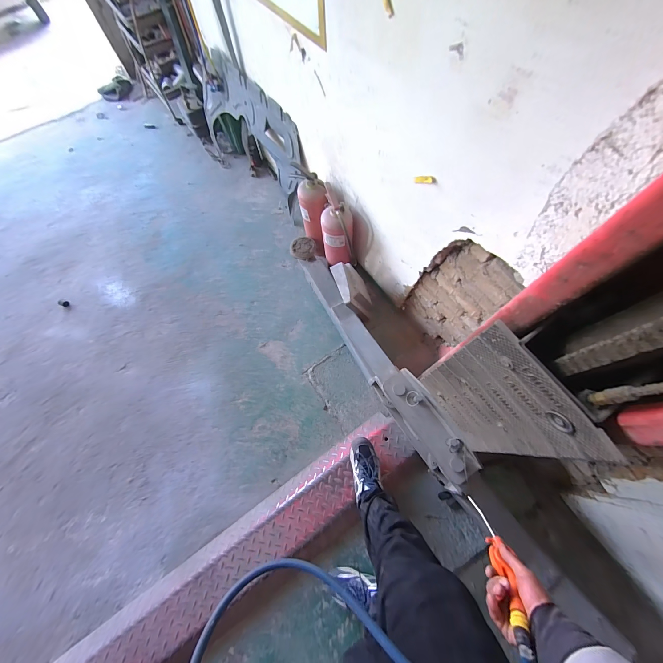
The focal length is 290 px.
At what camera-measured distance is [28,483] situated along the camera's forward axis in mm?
1211

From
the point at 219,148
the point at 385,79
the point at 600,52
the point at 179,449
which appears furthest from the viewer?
the point at 219,148

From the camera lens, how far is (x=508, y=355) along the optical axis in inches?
20.36

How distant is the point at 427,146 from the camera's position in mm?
699

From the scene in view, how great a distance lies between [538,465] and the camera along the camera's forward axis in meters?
1.114

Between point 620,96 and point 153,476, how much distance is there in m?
1.650

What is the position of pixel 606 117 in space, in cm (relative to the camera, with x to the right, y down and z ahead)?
(39.3, -30.6, 41.1)

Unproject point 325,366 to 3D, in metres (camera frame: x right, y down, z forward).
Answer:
(-0.028, 0.162, 1.318)

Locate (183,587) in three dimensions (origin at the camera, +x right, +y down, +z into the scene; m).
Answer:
(-0.514, 0.892, 1.002)

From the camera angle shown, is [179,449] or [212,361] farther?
[212,361]

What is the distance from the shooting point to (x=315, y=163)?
4.080ft

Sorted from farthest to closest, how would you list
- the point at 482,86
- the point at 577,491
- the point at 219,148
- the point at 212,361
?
the point at 219,148 → the point at 212,361 → the point at 577,491 → the point at 482,86

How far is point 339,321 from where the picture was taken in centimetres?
131.0

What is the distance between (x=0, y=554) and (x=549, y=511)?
2097 millimetres

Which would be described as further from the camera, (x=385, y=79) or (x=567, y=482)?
(x=567, y=482)

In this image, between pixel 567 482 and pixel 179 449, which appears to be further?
pixel 179 449

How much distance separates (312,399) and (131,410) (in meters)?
0.806

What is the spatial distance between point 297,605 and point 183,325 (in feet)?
4.095

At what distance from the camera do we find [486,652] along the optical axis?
1.464 feet

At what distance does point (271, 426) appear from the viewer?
48.45 inches

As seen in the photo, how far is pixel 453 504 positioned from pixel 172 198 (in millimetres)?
2159

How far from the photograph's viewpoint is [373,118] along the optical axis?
0.806m

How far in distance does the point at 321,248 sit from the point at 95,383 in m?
1.235
